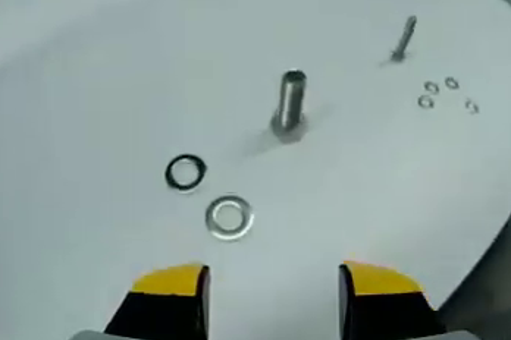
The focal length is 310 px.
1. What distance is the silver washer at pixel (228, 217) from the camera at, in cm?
About 23.5 cm
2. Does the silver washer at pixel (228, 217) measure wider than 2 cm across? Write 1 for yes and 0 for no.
1
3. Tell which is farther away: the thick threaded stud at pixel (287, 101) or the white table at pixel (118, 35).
The white table
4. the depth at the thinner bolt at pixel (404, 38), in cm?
About 31.5 cm
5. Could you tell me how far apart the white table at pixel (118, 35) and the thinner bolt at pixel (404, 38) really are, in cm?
About 34.9 cm
